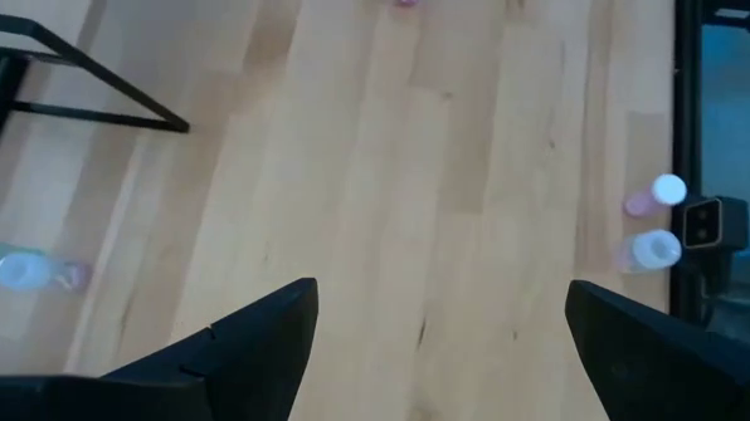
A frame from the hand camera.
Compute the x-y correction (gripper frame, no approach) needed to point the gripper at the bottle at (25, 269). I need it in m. In the gripper's frame, pointing the fingers straight at the bottle at (25, 269) calls for a shift of 0.338 m left and 0.095 m down.
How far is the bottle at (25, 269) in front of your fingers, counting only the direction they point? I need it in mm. Approx. 215 mm.
